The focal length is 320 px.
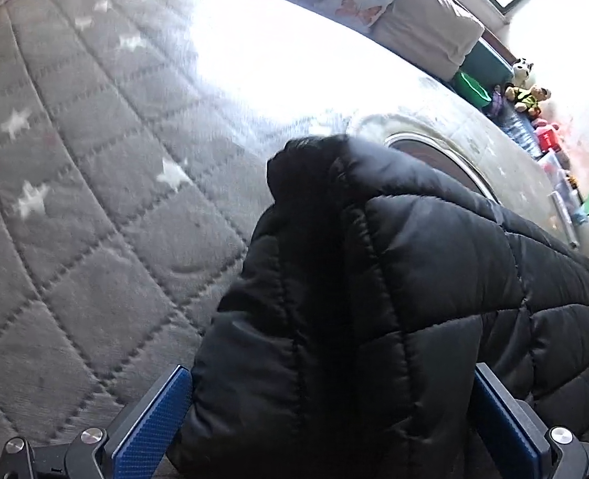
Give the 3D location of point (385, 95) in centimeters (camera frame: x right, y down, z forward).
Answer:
(12.3, -20.6, 41.4)

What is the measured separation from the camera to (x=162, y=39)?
10.55 inches

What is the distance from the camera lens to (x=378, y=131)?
35.4cm

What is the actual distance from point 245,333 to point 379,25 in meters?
1.914

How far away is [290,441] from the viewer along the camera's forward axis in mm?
107

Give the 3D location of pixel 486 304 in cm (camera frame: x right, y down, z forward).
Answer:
(8.5, 2.8, 12.5)

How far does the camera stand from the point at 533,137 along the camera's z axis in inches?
69.88

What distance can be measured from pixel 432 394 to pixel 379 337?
2.6cm

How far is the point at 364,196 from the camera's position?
4.90 inches

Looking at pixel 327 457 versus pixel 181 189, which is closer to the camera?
pixel 327 457

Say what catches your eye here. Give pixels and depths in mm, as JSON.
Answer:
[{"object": "grey star-quilted mattress", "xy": [61, 200], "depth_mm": 161}]

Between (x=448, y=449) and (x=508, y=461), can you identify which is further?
(x=448, y=449)

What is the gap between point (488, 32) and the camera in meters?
1.814

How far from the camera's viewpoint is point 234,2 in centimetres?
37.1

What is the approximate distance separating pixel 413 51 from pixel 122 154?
1963mm

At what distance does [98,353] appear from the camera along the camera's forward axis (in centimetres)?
13.8

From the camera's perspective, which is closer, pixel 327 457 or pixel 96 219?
pixel 327 457

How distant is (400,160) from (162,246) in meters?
0.138
